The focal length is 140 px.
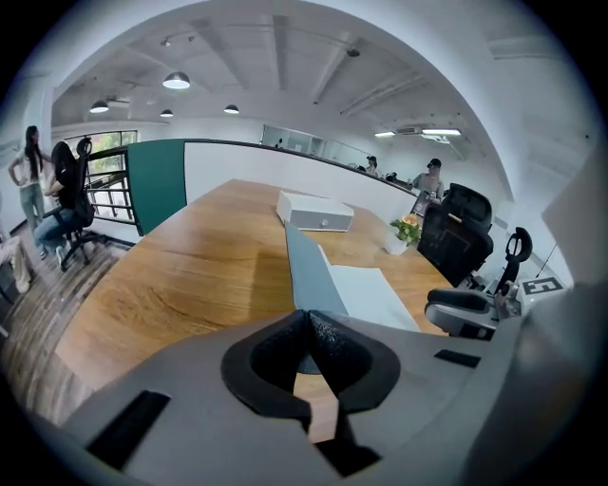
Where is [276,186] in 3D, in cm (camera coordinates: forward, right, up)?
(88.7, -17.6, 35.7)

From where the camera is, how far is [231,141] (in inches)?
28.10

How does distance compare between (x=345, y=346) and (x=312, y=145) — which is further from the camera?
(x=312, y=145)

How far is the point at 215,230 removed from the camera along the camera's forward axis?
1.113 feet

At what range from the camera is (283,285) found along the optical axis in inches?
10.09

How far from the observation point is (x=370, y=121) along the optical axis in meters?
4.115

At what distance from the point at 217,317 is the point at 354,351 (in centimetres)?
19.3

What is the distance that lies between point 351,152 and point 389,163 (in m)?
1.577

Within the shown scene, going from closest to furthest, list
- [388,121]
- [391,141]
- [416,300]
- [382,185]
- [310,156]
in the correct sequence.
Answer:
1. [416,300]
2. [310,156]
3. [382,185]
4. [388,121]
5. [391,141]

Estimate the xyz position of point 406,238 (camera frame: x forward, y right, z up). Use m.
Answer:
(0.416, 0.336, 0.009)

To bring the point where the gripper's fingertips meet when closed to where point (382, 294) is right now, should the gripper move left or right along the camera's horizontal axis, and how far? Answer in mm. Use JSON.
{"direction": "right", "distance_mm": 163}

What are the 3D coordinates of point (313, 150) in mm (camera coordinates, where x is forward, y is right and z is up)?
(4931, 374, 3480)

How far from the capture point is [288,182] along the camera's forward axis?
89.4cm

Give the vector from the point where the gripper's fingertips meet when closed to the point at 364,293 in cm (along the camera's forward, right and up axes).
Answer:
(16.3, 11.5, -5.4)

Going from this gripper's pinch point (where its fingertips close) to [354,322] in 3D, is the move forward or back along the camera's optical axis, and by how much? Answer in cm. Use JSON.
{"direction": "back", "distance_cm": 2.2}

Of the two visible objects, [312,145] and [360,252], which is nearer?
[360,252]

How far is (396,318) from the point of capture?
9.15 inches

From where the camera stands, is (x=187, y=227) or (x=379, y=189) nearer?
(x=187, y=227)

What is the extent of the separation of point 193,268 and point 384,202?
1228 millimetres

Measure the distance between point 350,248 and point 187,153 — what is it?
1104 mm

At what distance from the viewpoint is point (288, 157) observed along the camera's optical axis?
806 millimetres

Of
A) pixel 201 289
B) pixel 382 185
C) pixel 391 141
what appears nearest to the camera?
pixel 201 289

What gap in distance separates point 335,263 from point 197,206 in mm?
484

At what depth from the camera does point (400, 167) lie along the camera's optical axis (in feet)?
14.038

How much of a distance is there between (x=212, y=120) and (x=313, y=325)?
20.672 feet

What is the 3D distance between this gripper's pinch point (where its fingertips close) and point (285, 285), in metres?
0.156

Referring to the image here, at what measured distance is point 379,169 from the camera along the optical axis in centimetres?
511.2
